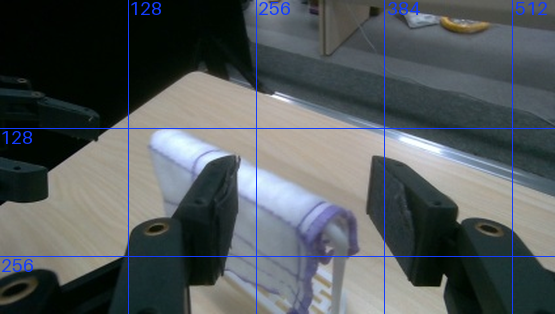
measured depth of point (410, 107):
134.0 cm
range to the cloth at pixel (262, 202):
15.8 cm
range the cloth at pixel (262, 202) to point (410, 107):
136.8 cm
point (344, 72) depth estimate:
158.9 cm
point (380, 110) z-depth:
135.9 cm
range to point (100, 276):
6.2 cm
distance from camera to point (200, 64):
155.3 cm
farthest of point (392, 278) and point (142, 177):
Point (142, 177)
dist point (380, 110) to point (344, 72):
35.8 cm
